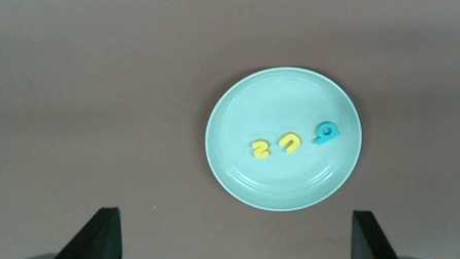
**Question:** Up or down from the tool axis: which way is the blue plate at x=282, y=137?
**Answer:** down

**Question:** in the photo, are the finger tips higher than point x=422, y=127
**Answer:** no

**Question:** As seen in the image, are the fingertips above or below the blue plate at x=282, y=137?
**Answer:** below

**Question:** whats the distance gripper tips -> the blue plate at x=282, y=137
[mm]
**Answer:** 355 mm

